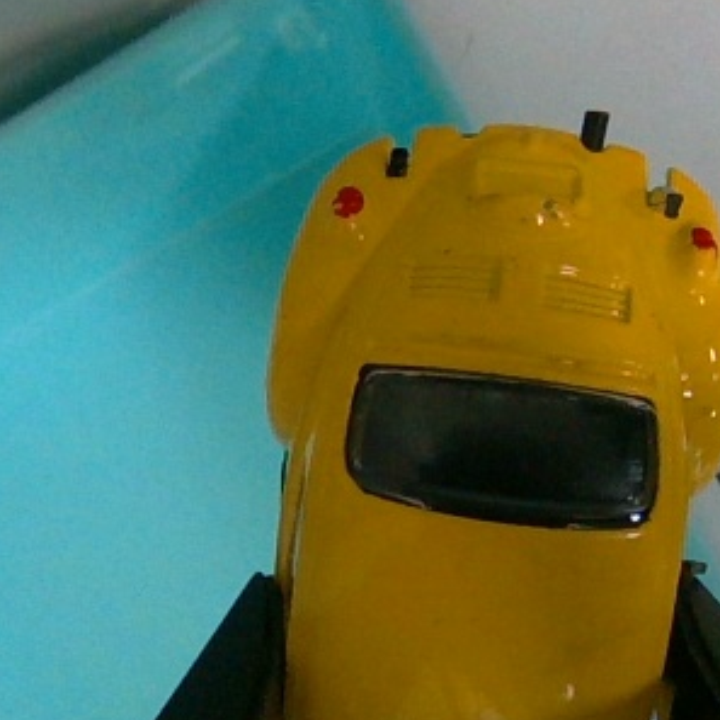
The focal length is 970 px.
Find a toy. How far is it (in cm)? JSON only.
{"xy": [505, 376], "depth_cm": 8.0}
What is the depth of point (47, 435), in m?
0.313
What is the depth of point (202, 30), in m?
0.200
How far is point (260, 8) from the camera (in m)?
0.201
